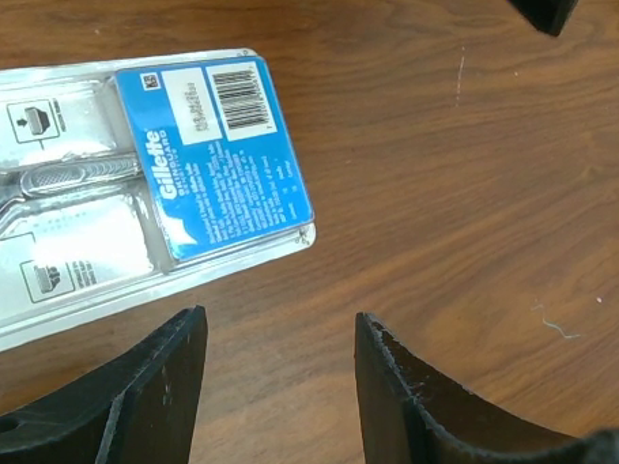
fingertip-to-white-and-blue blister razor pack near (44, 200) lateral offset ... 3.7 inches to the left
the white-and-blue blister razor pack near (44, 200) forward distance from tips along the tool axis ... 2.6 inches
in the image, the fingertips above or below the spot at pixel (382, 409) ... above
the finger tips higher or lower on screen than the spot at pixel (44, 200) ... lower
